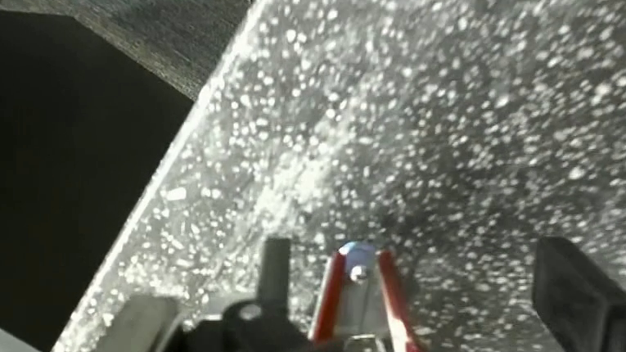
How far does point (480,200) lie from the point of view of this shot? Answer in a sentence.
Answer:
From the look of it, point (480,200) is 19.8 centimeters from the camera.
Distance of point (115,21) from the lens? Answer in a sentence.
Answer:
From the lens, point (115,21) is about 103.7 centimeters away.
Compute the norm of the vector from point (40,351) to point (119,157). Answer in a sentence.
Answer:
The actual distance between point (40,351) and point (119,157) is close to 32.9 centimeters.
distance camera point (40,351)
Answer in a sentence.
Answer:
From the lens, point (40,351) is about 27.5 centimeters away.
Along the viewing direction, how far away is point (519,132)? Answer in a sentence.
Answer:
Relative to the camera, point (519,132) sits at a depth of 19.3 centimeters.
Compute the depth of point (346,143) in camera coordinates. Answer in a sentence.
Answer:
The z-distance from the camera to point (346,143) is 19.3 centimeters.
